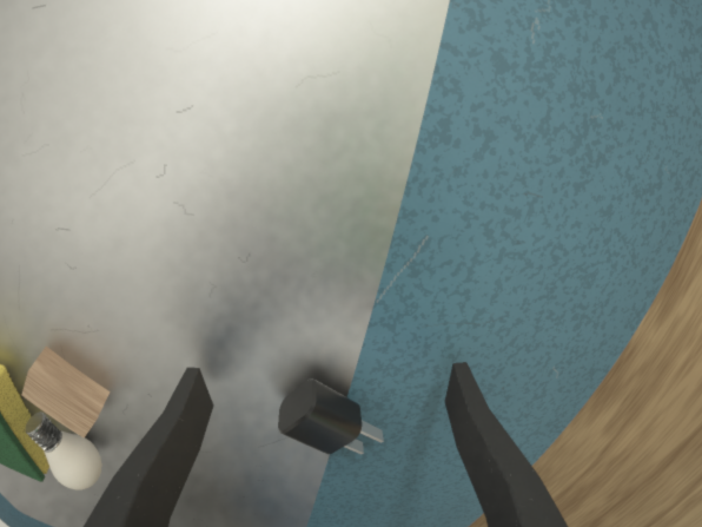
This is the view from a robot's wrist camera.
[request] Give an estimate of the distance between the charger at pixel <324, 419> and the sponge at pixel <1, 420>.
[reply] 18.7 centimeters.
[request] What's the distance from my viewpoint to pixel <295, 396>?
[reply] 14.5 centimeters.
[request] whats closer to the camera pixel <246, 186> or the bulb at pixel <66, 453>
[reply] Pixel <246, 186>.
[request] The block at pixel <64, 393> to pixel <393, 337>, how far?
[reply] 15.1 centimeters.
